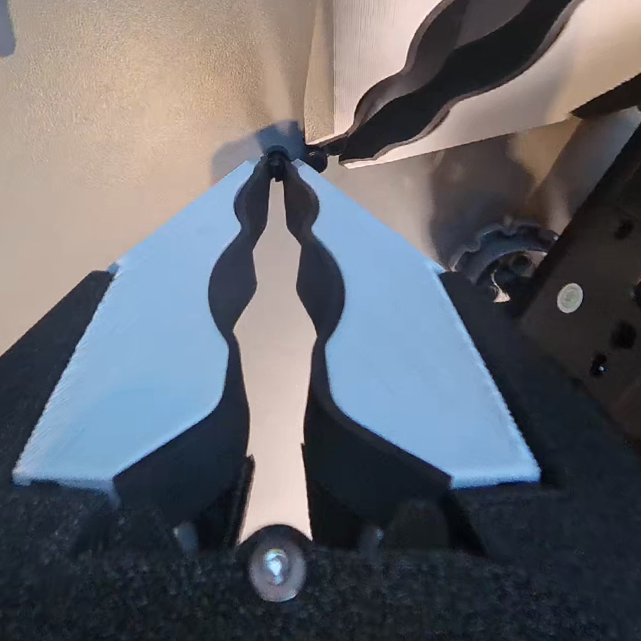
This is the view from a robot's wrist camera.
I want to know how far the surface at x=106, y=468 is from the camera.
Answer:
approx. 0.067 metres
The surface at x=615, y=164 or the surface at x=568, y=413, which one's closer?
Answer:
the surface at x=568, y=413
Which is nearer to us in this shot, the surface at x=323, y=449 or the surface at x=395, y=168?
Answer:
the surface at x=323, y=449
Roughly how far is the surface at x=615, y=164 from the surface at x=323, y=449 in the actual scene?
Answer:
approx. 0.105 metres
